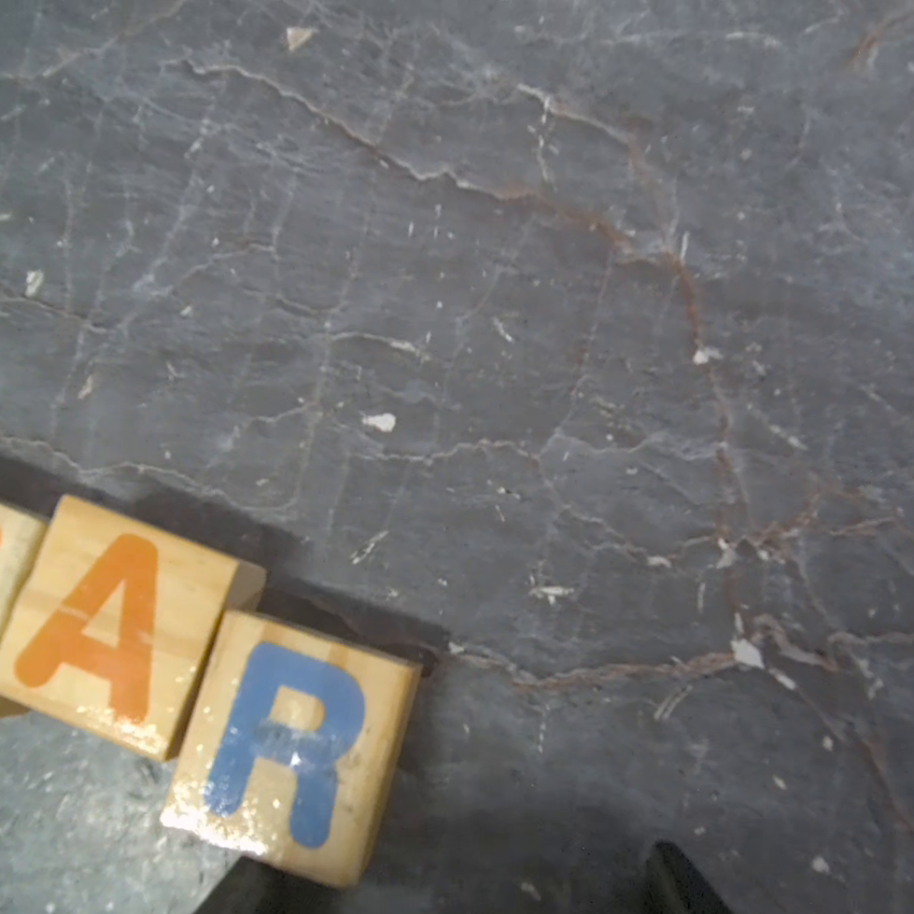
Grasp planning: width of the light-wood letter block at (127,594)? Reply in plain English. The true width of the light-wood letter block at (127,594) is 3.0 centimeters.
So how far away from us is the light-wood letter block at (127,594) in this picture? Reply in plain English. Seen from the camera, the light-wood letter block at (127,594) lies at a depth of 9.4 centimeters.
